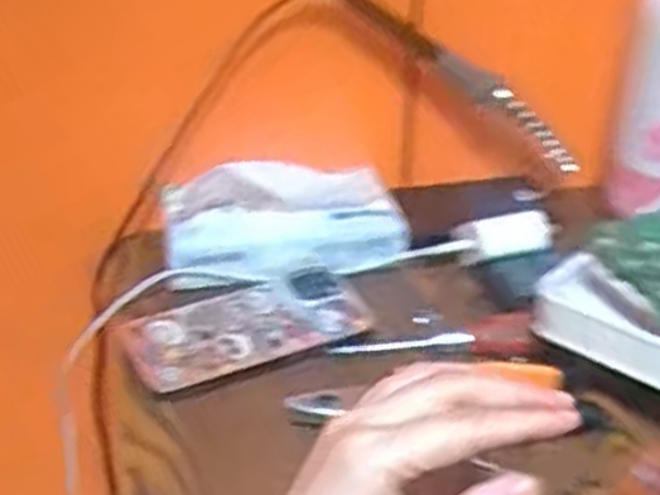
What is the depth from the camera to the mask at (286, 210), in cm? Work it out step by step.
Edge pixels: (163, 218), (405, 218)
Actual size across the view ≈ 16.0 cm
Apparent size = 405 - 163 = 242 px
Focal length ≈ 970 px
Distance from the camera = focal length · actual size / apparent size = 970 · 16.0 / 242 = 64.1 cm
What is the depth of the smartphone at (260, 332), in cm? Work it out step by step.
Edge pixels: (130, 363), (360, 297)
Actual size across the view ≈ 14.6 cm
Apparent size = √((360 - 130)² + (363 - 297)²) = 239 px
Distance from the camera = focal length · actual size / apparent size = 970 · 14.6 / 239 = 59.3 cm
